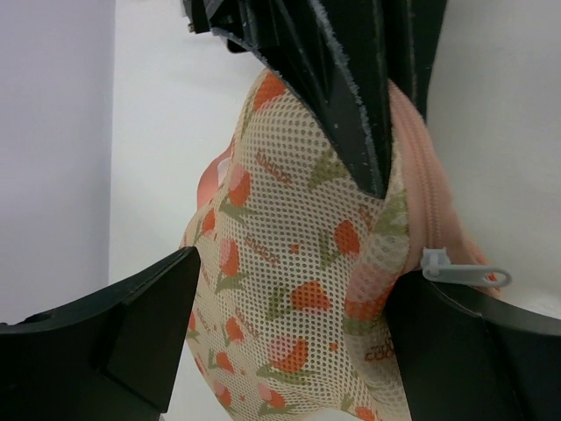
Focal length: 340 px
From where the picture was taken, point (293, 103) is about 13.8 centimeters away.
Measured in 3D, the distance from point (530, 290) to point (293, 103) is 13.3 centimeters.
The z-distance from the camera to point (375, 312) is 11.2 centimeters.
The distance between the lens and point (189, 274) is 13.6 centimeters.
The nearer to the camera, of point (415, 148) and point (167, 85), is point (415, 148).
The camera depth at point (529, 39) is 14.3 centimeters.
From the look of it, point (530, 290) is 15.1 centimeters from the camera.
